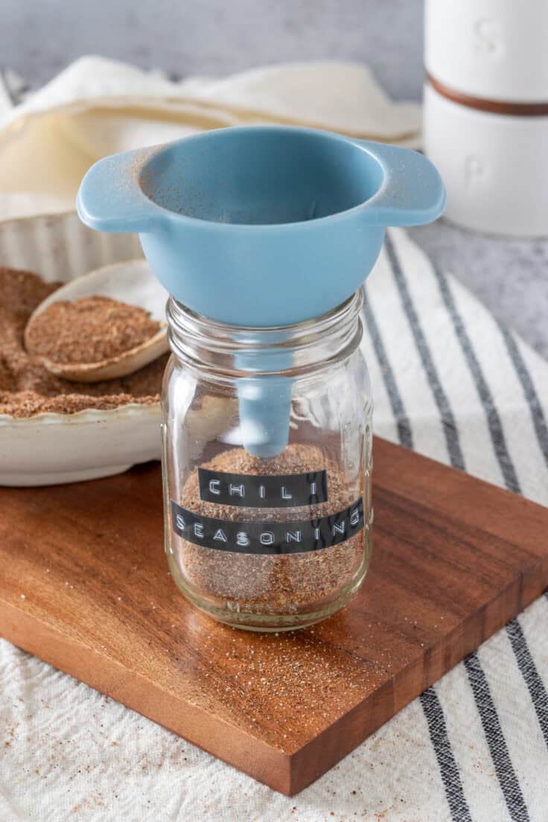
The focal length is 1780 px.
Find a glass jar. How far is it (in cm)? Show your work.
Position in the image: (268, 467)
Edges: (265, 329), (270, 630)
Apparent size = sqrt((270 - 265)^2 + (630 - 329)^2) = 301 px
Actual size ≈ 11.9 cm
Distance = focal length * actual size / apparent size = 1780 * 11.9 / 301 = 70.4 cm
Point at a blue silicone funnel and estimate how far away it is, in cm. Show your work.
Position in the image: (262, 229)
Edges: (87, 224), (442, 210)
Apparent size = sqrt((442 - 87)^2 + (224 - 210)^2) = 355 px
Actual size ≈ 13.0 cm
Distance = focal length * actual size / apparent size = 1780 * 13.0 / 355 = 65.2 cm
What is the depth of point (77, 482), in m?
0.81
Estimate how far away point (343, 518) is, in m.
0.71
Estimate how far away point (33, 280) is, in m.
0.91
